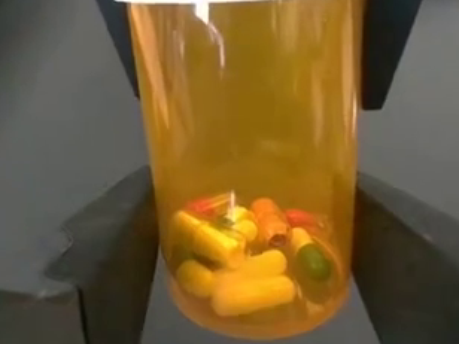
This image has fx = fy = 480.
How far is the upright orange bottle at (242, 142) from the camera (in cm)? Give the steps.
Physical span: about 3.7 cm
Opposite edges: (148, 145), (357, 140)
Span in pixels = sqrt((357 - 148)^2 + (145 - 140)^2) = 209 px
Depth = focal length * physical span / span in pixels = 480 * 3.7 / 209 = 8.5 cm
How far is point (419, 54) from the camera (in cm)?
33.8
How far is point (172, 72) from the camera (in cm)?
7.8
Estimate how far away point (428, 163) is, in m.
0.266
